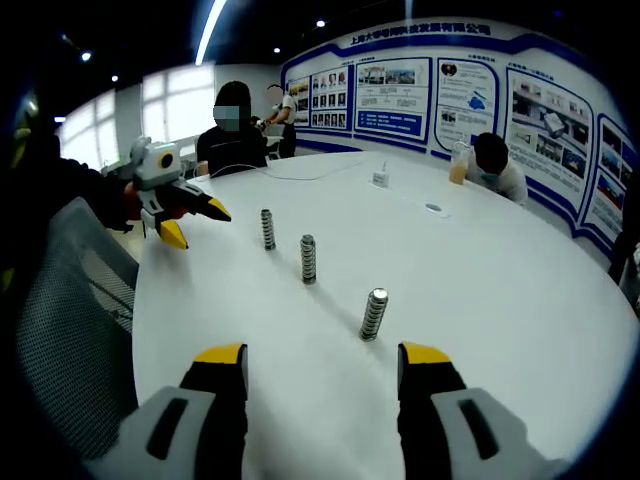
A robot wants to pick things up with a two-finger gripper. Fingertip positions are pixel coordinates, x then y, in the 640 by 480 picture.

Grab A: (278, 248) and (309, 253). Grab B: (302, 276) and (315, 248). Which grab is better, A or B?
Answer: B

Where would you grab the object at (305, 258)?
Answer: [[292, 270], [322, 254]]

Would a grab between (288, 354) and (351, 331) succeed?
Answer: No

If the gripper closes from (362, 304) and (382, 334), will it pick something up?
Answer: Yes

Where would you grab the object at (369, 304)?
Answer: [[351, 324], [393, 313]]

